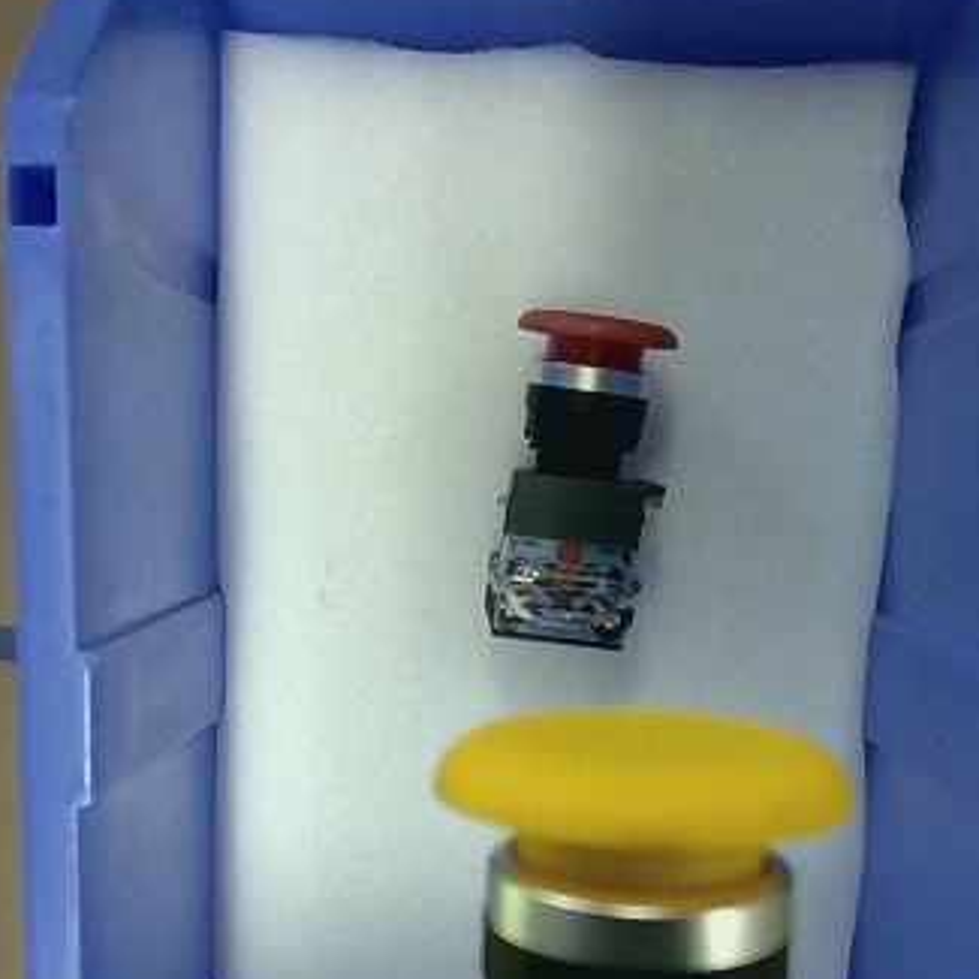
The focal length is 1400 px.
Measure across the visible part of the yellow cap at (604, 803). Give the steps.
Real size ≈ 4.5 cm
Endpoints: (440, 795), (843, 815)
Size in pixels = √((843 - 440)² + (815 - 795)²) = 403 px
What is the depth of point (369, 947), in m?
0.379
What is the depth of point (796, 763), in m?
0.152
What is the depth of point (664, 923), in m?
0.133
